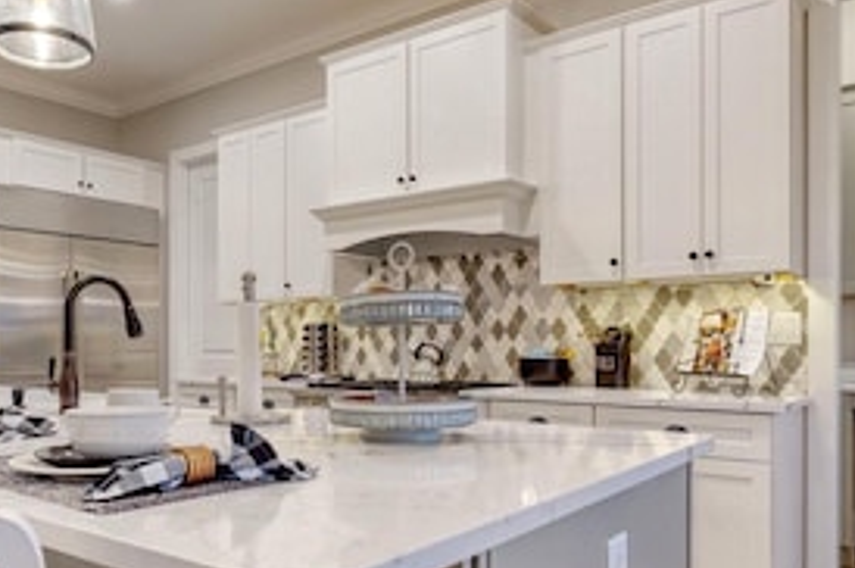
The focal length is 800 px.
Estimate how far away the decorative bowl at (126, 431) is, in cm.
122.2
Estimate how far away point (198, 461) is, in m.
1.11
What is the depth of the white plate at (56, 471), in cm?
117.0
